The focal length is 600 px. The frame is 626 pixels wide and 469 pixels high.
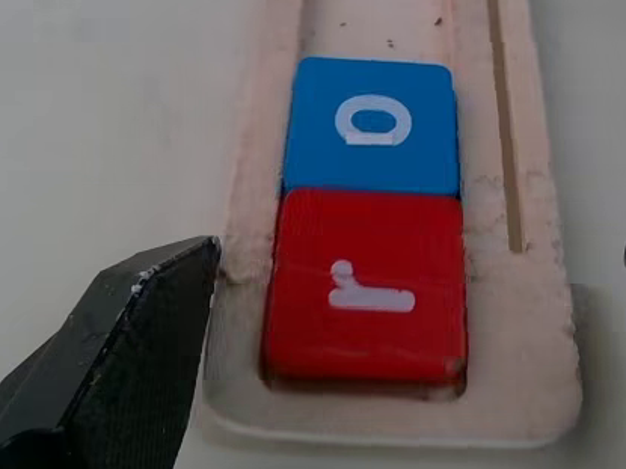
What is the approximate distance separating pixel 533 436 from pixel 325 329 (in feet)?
0.111

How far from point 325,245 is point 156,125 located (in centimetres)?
5.0

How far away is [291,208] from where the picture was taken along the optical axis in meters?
0.100

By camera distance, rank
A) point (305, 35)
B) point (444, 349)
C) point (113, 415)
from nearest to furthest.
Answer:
1. point (113, 415)
2. point (444, 349)
3. point (305, 35)

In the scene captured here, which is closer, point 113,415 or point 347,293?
point 113,415

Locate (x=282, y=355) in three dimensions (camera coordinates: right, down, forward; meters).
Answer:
(-0.004, 0.017, 0.088)

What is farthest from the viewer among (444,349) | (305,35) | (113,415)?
(305,35)

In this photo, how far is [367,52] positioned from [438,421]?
0.252 ft

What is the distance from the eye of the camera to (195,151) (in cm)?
12.2

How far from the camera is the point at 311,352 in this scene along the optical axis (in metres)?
0.088

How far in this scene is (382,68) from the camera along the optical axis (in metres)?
0.113

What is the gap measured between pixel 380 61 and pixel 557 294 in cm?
5.4

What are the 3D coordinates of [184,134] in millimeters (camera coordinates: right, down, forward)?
(-26, -20, 123)

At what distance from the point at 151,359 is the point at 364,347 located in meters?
0.030

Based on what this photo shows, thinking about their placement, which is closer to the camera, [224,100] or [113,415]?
[113,415]

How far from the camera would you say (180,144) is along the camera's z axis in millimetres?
123

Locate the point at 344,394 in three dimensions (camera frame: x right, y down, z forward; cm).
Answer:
(0.5, 2.4, 8.9)

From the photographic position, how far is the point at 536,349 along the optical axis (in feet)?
0.295

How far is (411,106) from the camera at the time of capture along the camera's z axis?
108mm

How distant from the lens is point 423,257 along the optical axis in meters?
0.094

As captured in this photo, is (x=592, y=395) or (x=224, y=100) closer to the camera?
(x=592, y=395)

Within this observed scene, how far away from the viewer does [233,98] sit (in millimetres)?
128

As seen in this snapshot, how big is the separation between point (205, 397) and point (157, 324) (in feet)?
0.054
